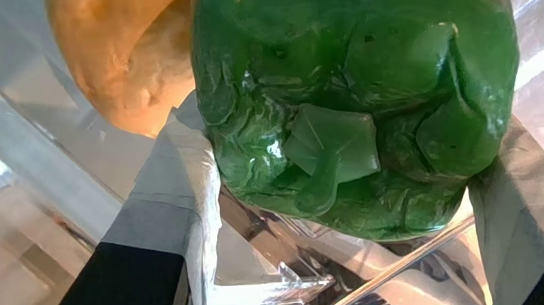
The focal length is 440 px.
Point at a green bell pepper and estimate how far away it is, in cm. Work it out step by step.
Location: (351, 72)
Edges: (196, 87), (514, 83)
Size in pixels = √((514 − 196)² + (87 − 83)²) = 318 px
Physical size ≈ 6.4 cm
Depth = focal length × physical size / size in pixels = 440 × 6.4 / 318 = 8.9 cm
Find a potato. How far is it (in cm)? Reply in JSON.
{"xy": [123, 14], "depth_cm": 13.9}
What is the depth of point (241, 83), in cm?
8.9
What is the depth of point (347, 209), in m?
0.099
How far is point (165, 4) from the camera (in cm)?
14.0
